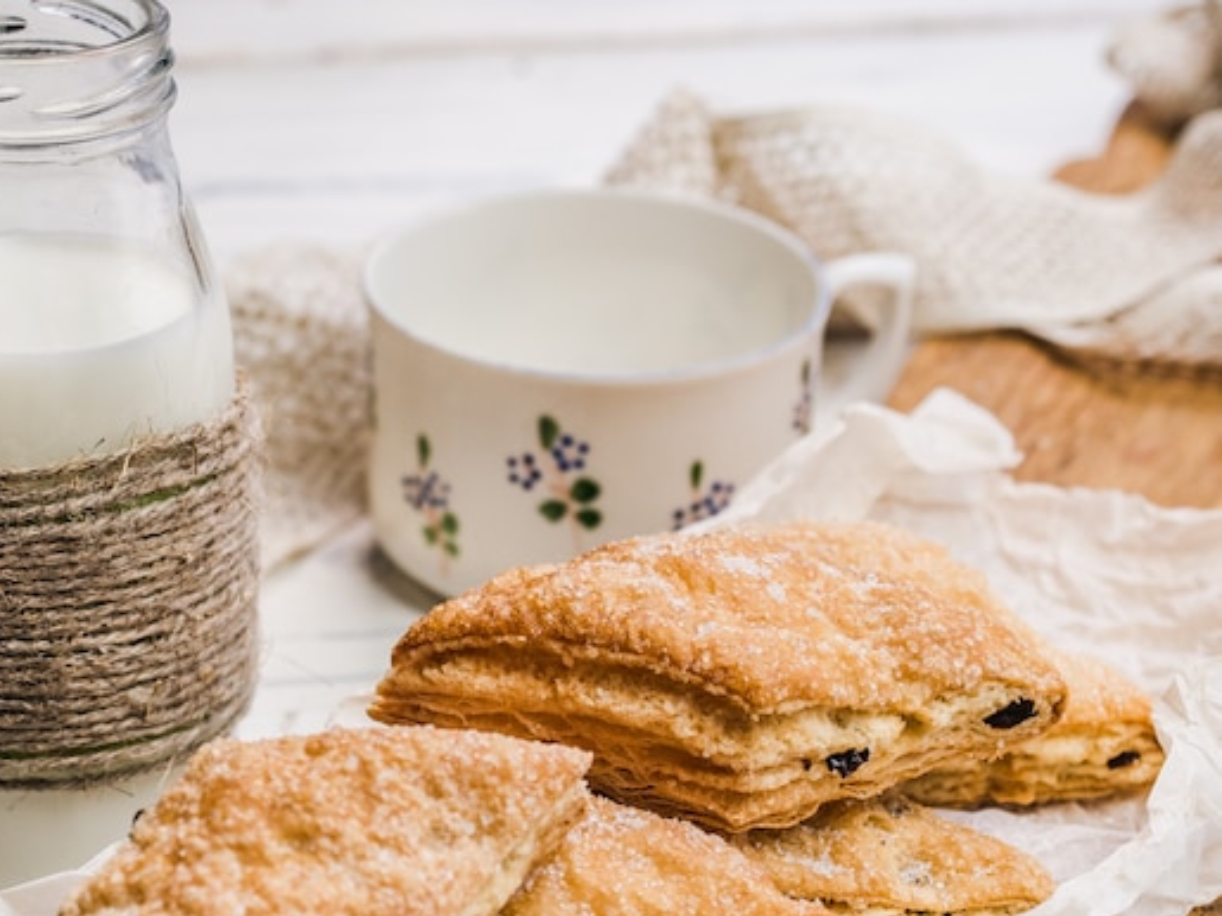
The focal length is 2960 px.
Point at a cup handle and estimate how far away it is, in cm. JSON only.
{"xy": [883, 331], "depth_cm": 61.6}
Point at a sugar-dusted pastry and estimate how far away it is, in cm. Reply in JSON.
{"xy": [736, 665], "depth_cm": 43.3}
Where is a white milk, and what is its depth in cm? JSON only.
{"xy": [17, 409], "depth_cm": 44.5}
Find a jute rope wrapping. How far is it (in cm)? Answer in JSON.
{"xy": [41, 603], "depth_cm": 45.5}
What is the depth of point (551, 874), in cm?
42.3
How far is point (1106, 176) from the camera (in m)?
0.727
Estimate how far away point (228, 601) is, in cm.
47.7
